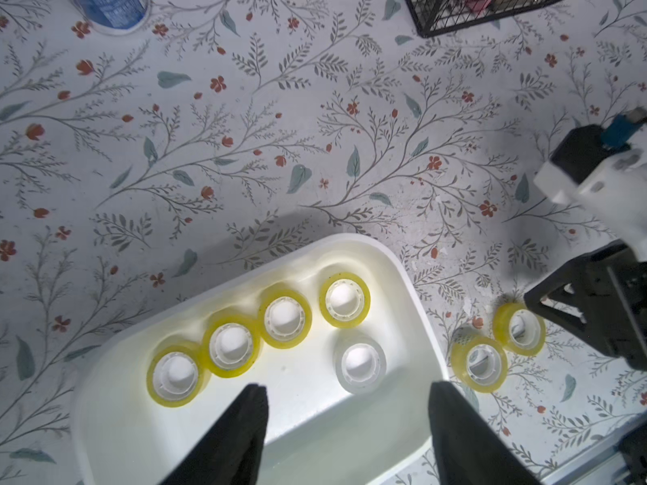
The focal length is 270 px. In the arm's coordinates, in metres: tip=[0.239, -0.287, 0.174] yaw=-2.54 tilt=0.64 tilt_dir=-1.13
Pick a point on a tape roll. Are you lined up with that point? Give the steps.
Tape roll: pixel (519, 327)
Spot straight below the gripper: (323, 328)
Error right in the picture ≈ 0.206 m
Error up in the picture ≈ -0.003 m
Picture right, in the arm's axes = (cos(yaw), sin(yaw)) = (cos(-2.54), sin(-2.54)) = (-0.824, -0.566)
Picture up, in the arm's axes = (-sin(yaw), cos(yaw)) = (0.566, -0.824)
Move = error right · picture right + error up · picture up = 0.206 · (-0.824, -0.566) + (-0.003) · (0.566, -0.824) = (-0.171, -0.114) m
New position = tip + move = (0.239, -0.287) + (-0.171, -0.114) = (0.068, -0.401) m
Distance to move = √((-0.171)² + (-0.114)²) = 0.206 m
Lined up (within 0.02 m)? 0.206 ≥ 0.02, so no
